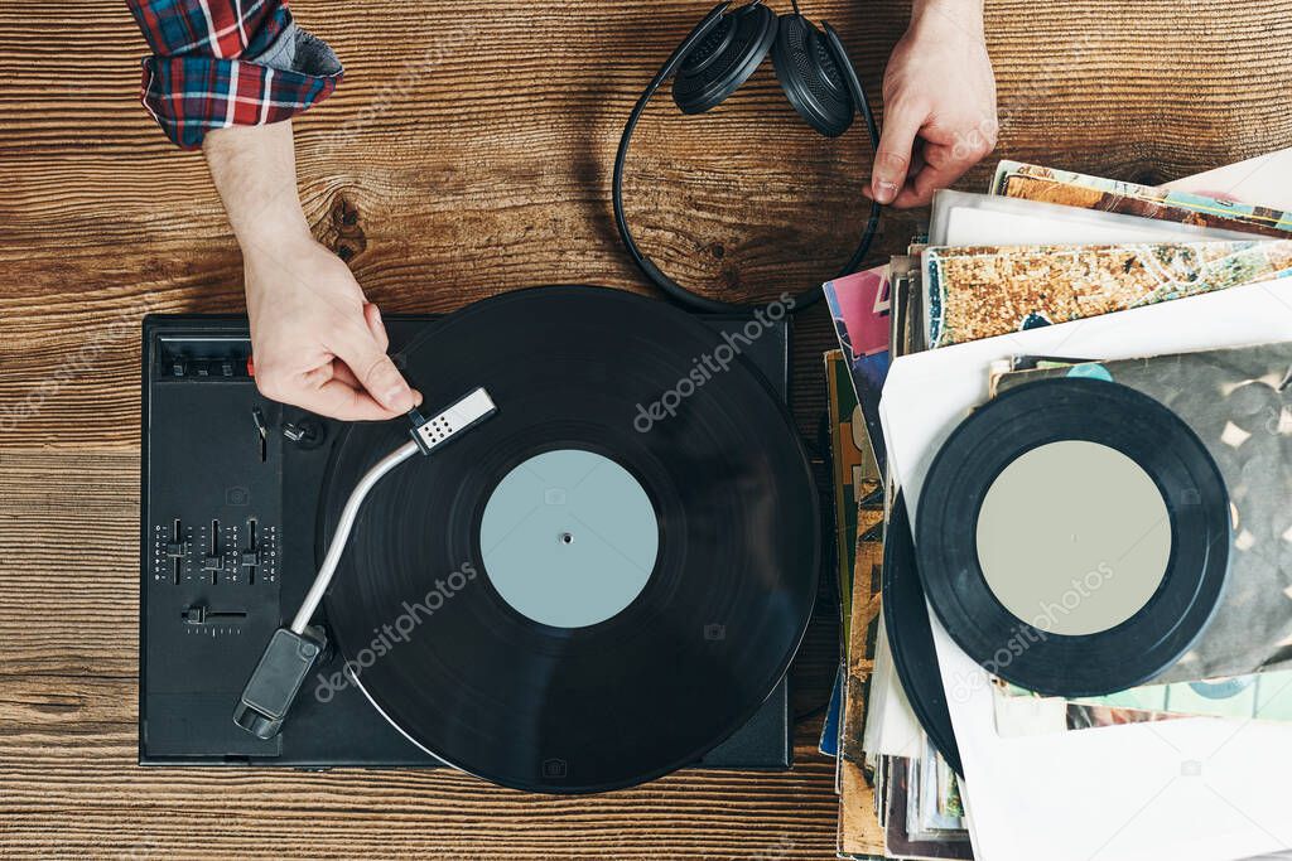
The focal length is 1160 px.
[request] Tell me the distance from the viewpoint to the black turntable body at (273, 551). Roughly is fine.
[reply] ~72 centimetres.
[request] From the camera, how far is the black headphone ear cup at (811, 75)? Roughly is fine.
[reply] ~70 centimetres.
[request] What distance is point (1115, 508) from the camera at? Roughly is fine.
[reply] ~66 centimetres.
[request] dist point (43, 714) to point (389, 206)? Roughly is fine.
[reply] ~43 centimetres.
[request] Which sits closer to the camera, point (539, 402) or point (43, 714), in this frame?
[reply] Point (539, 402).
